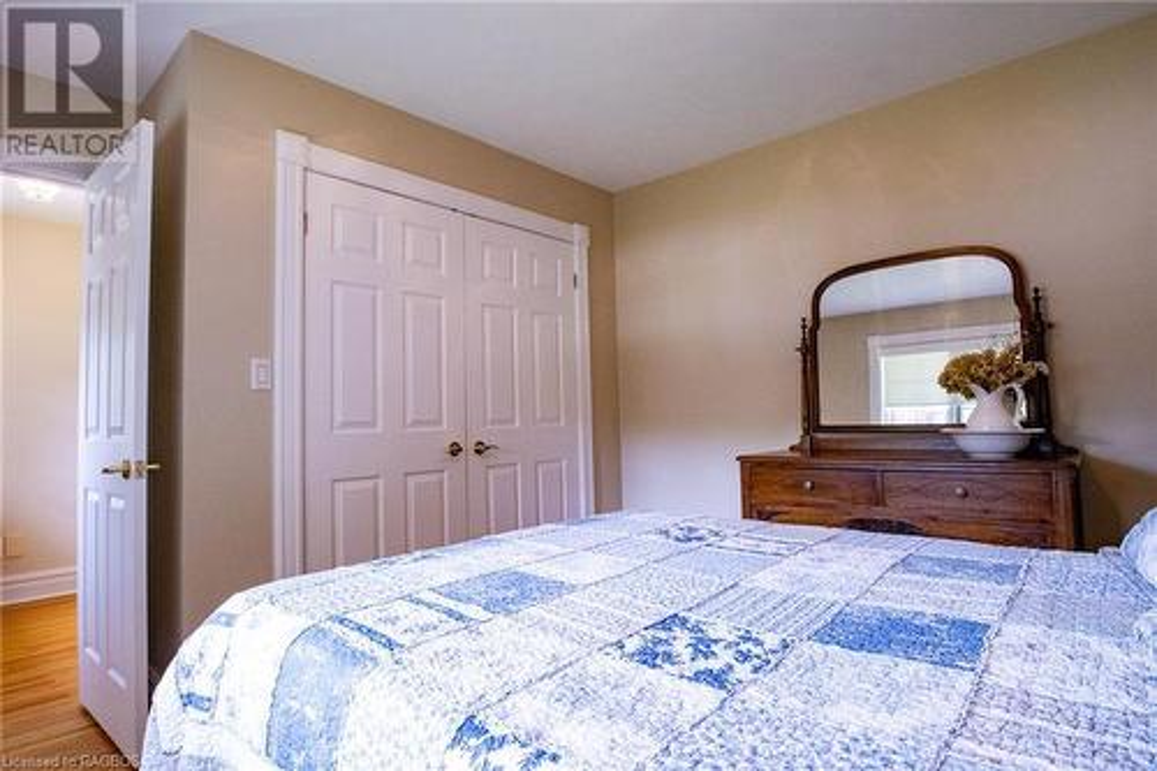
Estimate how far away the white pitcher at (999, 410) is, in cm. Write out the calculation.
Edge pixels: (969, 414), (1024, 413)
Physical size ≈ 20.0 cm
Apparent size = √((1024 - 969)² + (414 - 413)²) = 55 px
Focal length ≈ 600 px
Distance from the camera = focal length · physical size / apparent size = 600 · 20.0 / 55 = 218.2 cm
